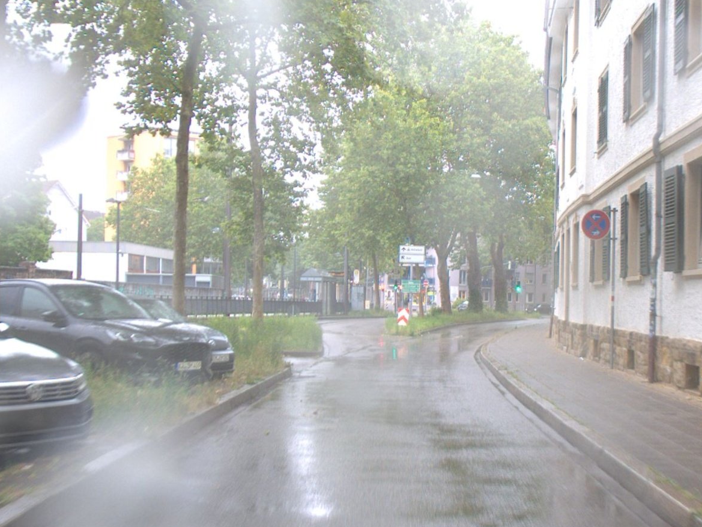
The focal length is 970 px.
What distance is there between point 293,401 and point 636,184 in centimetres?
836

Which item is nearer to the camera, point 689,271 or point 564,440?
point 564,440

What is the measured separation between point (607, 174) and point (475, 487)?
15.5 meters

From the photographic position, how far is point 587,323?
23.4 m

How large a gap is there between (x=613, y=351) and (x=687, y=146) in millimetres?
5959

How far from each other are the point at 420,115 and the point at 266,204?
2472 centimetres

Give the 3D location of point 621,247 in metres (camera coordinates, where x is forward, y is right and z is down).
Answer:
(19.42, 5.50, -0.32)

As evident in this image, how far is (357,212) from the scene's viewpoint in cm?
5568

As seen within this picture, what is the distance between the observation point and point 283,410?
12.1 m

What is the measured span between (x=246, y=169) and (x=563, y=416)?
21444 millimetres

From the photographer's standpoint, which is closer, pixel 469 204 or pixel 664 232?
pixel 664 232

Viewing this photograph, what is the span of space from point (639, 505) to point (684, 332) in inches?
320

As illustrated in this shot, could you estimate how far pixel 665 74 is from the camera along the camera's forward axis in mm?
15752

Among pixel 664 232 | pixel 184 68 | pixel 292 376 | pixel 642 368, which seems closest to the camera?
pixel 664 232

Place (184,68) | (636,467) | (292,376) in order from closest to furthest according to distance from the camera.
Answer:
(636,467) < (292,376) < (184,68)

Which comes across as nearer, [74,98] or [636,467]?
[636,467]

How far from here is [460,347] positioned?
5156cm

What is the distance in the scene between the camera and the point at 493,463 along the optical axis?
8.34m

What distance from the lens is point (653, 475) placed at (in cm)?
731

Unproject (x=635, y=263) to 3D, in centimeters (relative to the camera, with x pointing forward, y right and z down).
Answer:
(1838, 547, 0)

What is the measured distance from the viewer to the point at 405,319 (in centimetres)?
4677

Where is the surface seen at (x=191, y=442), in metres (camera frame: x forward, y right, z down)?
(9.33, -1.52, 1.63)

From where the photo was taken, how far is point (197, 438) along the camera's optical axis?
31.1 ft
